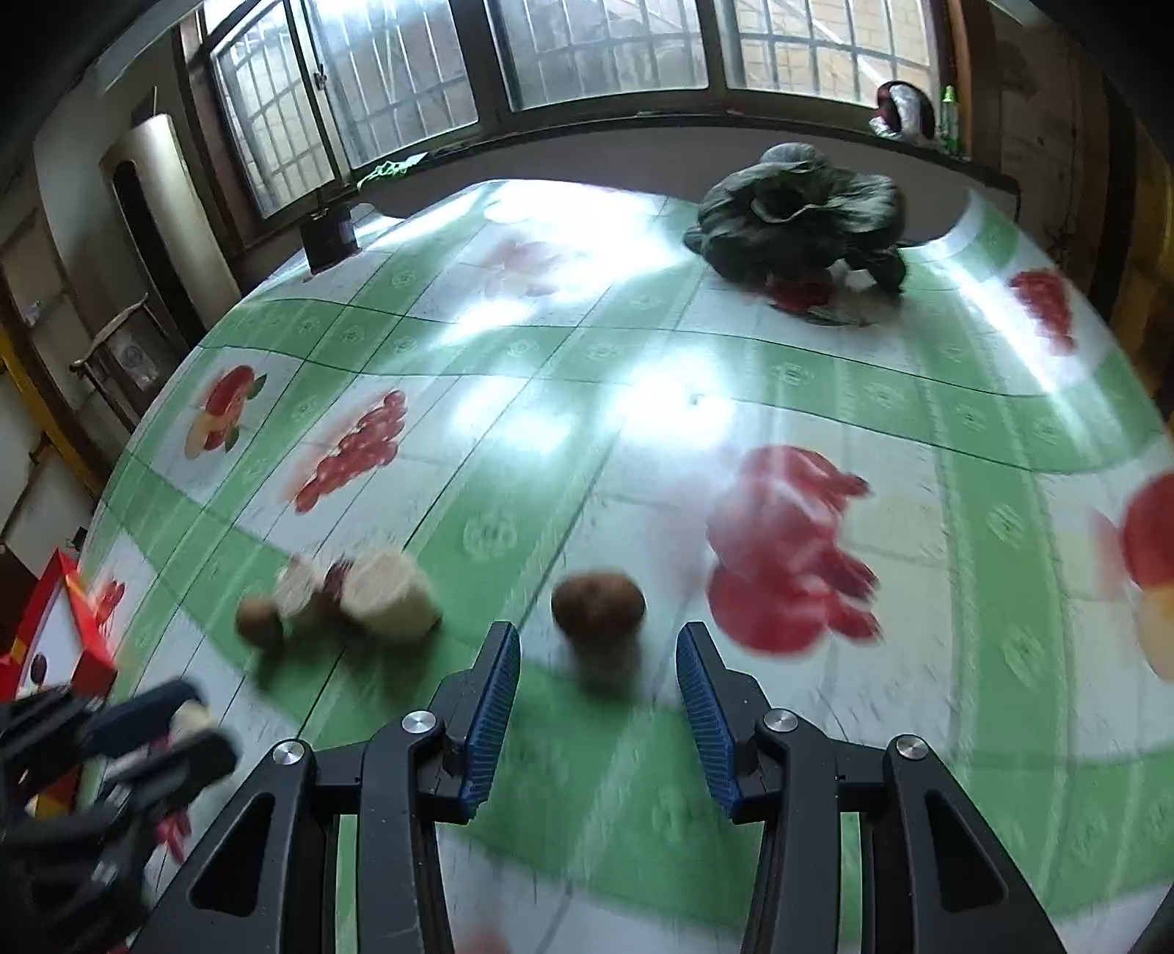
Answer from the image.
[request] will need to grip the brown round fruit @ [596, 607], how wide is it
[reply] 0.026 m
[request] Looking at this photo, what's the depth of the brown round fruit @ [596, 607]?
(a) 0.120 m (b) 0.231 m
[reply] (a)
